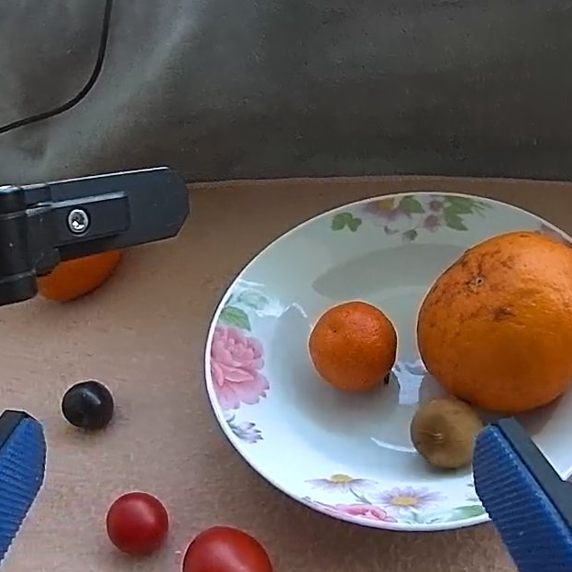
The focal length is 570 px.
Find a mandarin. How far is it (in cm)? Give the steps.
Pixel: (351, 345)
Endpoints: (352, 301), (352, 392)
Size in the image = 392 − 301 = 91 px
Physical size ≈ 3.8 cm
Depth = focal length × physical size ÷ size in the image = 570 × 3.8 ÷ 91 = 23.8 cm
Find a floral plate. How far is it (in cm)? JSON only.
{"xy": [234, 365], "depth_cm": 23.8}
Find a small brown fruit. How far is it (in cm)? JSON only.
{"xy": [445, 430], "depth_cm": 18.8}
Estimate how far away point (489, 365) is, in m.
0.182
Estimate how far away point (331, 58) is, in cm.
28.1
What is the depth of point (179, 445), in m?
0.242
